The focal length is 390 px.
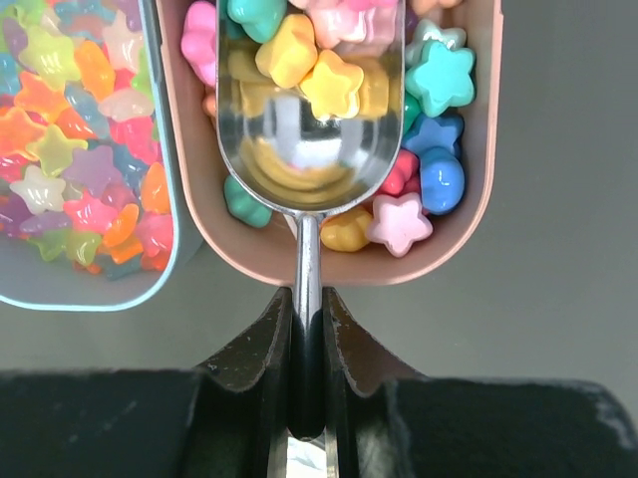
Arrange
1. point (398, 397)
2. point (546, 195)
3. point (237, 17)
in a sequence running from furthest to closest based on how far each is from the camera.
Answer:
point (546, 195) → point (237, 17) → point (398, 397)

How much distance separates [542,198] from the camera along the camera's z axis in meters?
0.163

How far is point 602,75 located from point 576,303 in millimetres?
97

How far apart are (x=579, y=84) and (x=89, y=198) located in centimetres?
20.2

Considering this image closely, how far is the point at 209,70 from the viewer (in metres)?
0.131

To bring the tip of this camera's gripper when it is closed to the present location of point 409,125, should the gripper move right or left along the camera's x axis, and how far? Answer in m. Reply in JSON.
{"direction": "right", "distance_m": 0.036}

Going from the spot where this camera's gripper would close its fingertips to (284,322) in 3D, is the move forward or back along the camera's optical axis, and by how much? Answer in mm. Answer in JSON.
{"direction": "back", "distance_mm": 43}

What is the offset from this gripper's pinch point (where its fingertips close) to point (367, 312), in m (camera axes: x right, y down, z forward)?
(0.027, 0.013, 0.039)

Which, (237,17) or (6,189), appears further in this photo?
(6,189)

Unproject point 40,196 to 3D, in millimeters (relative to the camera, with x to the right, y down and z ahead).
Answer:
(-120, -20, 166)

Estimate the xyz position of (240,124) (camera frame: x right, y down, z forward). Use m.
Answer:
(-0.025, -0.038, 0.125)

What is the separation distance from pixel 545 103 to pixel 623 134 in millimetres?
34

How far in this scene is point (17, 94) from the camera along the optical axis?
15.4 cm

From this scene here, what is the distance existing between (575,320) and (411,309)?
0.248 ft

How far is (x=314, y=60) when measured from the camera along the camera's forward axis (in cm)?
12.5

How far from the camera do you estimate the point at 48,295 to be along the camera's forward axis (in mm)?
160

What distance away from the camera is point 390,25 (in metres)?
0.122

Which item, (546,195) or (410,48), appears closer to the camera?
(410,48)

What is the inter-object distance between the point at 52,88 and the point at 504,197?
188 millimetres

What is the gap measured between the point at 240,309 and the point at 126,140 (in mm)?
92

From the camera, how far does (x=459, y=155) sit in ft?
0.452

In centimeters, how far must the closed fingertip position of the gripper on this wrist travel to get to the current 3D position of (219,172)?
6.0

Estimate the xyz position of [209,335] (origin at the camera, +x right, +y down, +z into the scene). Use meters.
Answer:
(-0.056, 0.048, 0.202)

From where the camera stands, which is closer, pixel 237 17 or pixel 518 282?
pixel 237 17

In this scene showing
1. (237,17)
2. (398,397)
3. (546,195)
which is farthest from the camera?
(546,195)

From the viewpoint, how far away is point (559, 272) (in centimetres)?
17.3

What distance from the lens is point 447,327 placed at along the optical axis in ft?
0.612
